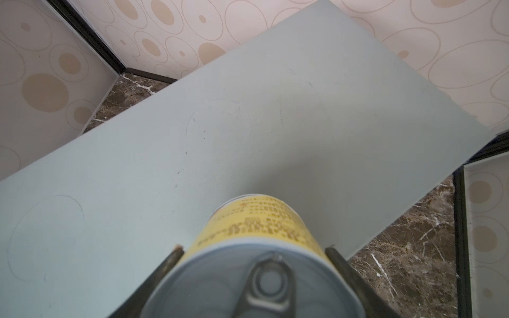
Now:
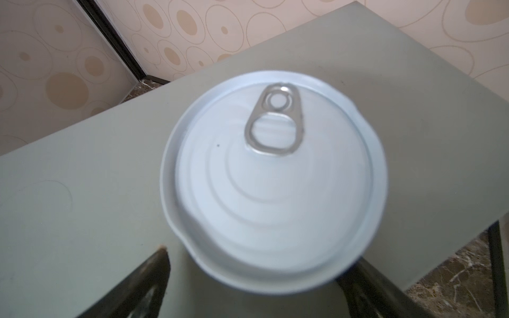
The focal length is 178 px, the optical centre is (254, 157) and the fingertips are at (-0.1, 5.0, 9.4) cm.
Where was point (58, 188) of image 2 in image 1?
[68, 201]
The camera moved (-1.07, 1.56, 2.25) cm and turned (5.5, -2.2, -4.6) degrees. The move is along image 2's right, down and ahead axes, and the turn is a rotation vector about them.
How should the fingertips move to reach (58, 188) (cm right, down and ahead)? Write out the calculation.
Match in image 1: (68, 201)
Lens distortion: small
With the camera's turn undone = (68, 201) rotated by (-5.5, 2.2, 4.6) degrees = (74, 203)
Disparity in x = 74 - 58 = 16 px
Pixels from centre = 74 - 254 = -180 px
Depth = (focal length * move right - pixels from centre * move ahead) / disparity = (178 * (-1.07) - (-180) * 2.25) / 16 = (-190.46 - (-405)) / 16 = 214.54 / 16 = 13.4 cm
Right of the camera = (x - centre x) * depth / focal length = (58 - 254) * 13.4 / 178 = -14.8 cm
Down from the camera = (y - centre y) * depth / focal length = (188 - 157) * 13.4 / 178 = 2.3 cm
Offset = (right, down, depth) - fingertips = (-14.8, 2.3, 13.4) - (-0.1, 5.0, 9.4) = (-14.7, -2.7, 4.0) cm
Would the fingertips close on that exact spot? no
